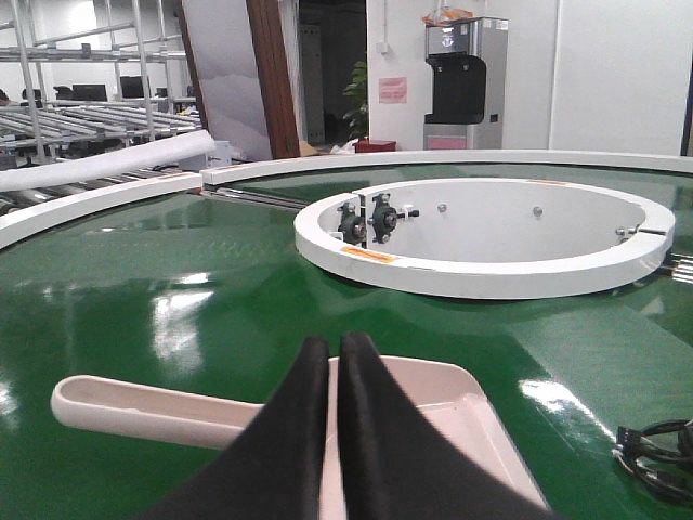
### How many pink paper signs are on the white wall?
Just one

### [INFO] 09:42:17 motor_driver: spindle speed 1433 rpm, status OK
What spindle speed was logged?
1433 rpm

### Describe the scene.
A shiny green surface holds a pale pink dustpan-like object, with dark gripper fingers reaching in from the bottom edge. Behind it is a large white ring-shaped structure with black fittings inside. Metal racks with rollers, a plant and a water dispenser-like machine stand in the background.

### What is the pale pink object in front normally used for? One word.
Sweeping

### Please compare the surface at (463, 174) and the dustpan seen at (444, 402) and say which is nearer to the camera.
dustpan seen at (444, 402)

